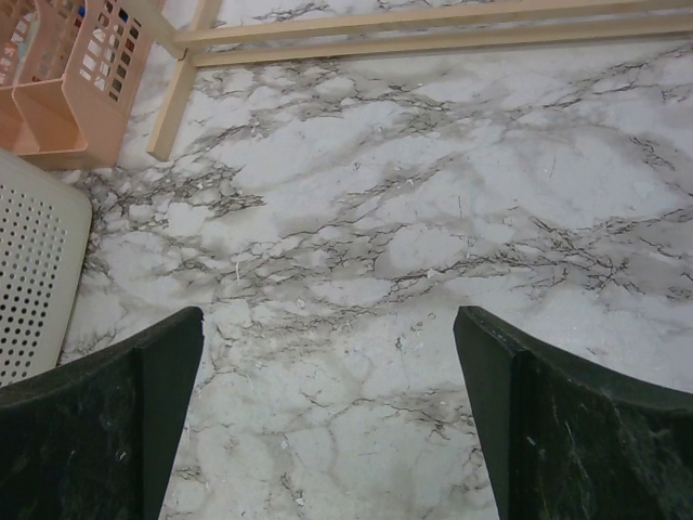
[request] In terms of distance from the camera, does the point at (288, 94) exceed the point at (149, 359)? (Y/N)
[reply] Y.
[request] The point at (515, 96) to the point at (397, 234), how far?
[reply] 0.168 metres.
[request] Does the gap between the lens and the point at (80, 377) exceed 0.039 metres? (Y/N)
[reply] Y.
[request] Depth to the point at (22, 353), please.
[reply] 0.432 metres.
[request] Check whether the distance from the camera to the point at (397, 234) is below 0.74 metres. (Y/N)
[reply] Y.
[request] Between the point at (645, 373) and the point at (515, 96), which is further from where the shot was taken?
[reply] The point at (515, 96).
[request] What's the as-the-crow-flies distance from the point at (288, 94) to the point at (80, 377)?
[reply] 0.447 metres.
